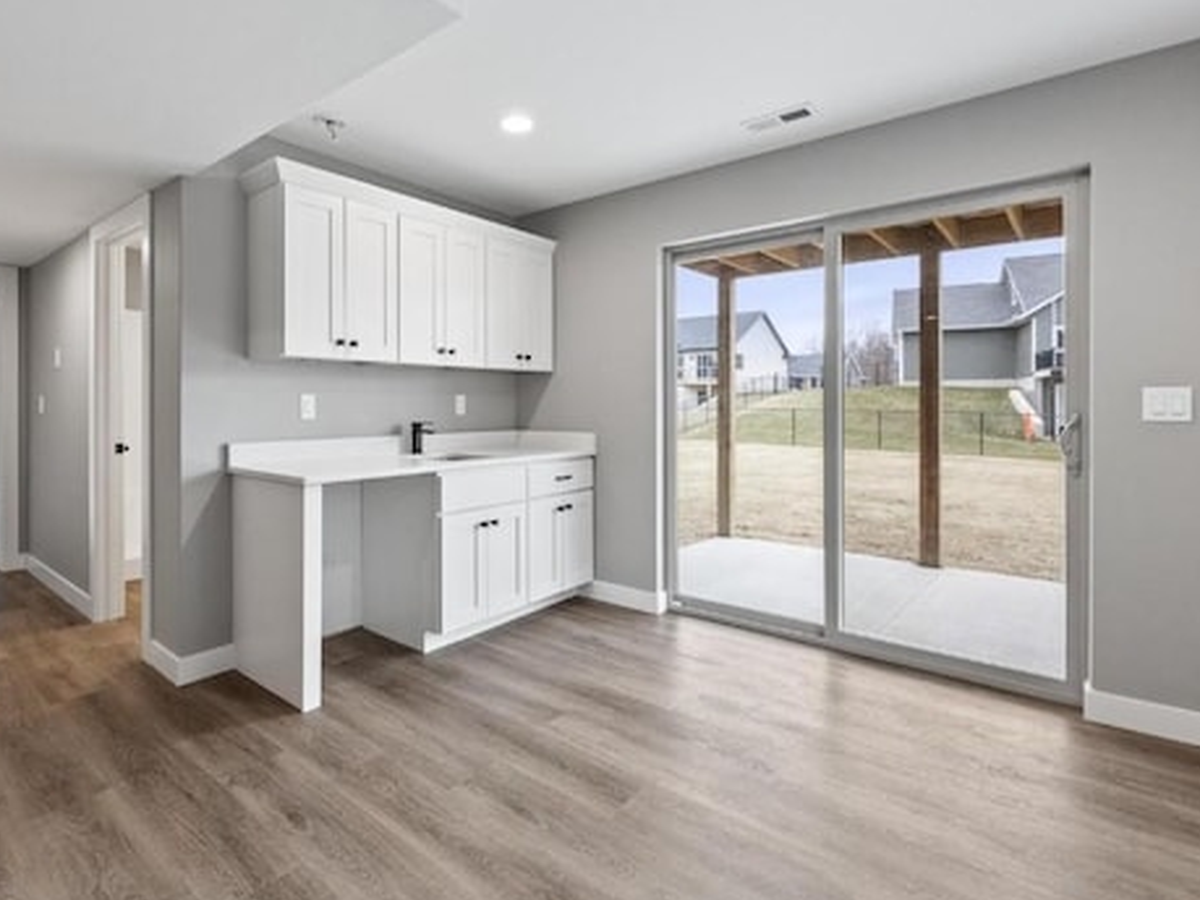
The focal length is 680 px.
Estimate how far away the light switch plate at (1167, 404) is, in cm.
244.4
